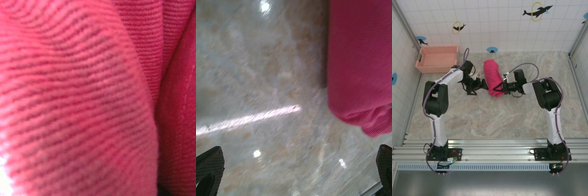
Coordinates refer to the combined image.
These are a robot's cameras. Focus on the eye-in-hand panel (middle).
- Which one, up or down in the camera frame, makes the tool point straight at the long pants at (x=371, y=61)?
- Up, in the image.
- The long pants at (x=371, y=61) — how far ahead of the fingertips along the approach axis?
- Roughly 1.1 in.
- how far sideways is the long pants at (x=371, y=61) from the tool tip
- For the long pants at (x=371, y=61): 1.7 in right.
